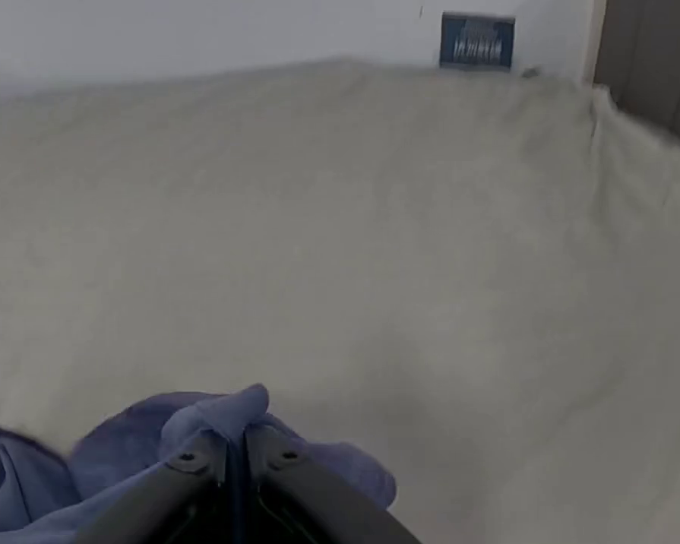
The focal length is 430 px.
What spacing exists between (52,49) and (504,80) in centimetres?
109.1

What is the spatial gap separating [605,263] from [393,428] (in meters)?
0.290

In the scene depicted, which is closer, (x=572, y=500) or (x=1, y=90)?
(x=572, y=500)

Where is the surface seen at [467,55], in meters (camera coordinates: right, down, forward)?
(0.317, -0.486, 0.904)

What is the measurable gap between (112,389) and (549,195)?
0.509 metres

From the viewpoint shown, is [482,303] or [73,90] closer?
[482,303]

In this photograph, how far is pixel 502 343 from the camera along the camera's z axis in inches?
13.72

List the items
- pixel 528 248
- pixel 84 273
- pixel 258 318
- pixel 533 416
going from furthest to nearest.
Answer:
pixel 528 248 > pixel 84 273 > pixel 258 318 > pixel 533 416

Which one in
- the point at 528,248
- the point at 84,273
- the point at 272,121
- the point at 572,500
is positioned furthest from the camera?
the point at 272,121

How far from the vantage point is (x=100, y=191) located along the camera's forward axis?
0.496 m

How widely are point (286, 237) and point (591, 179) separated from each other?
1.351 feet

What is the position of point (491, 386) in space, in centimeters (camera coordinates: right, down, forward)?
(12.0, 8.8, 32.1)

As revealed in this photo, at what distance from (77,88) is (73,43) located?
127 millimetres

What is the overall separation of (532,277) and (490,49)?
0.733m

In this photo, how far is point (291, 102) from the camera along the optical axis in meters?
0.703

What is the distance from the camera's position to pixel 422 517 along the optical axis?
0.835ft

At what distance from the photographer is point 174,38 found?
33.66 inches

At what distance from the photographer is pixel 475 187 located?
0.504 meters

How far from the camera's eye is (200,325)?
35.3 cm

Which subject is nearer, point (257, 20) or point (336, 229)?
point (336, 229)

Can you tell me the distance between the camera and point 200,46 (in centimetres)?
87.4

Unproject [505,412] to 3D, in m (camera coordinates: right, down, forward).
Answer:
(0.128, 0.105, 0.305)

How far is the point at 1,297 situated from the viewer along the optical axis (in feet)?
1.156
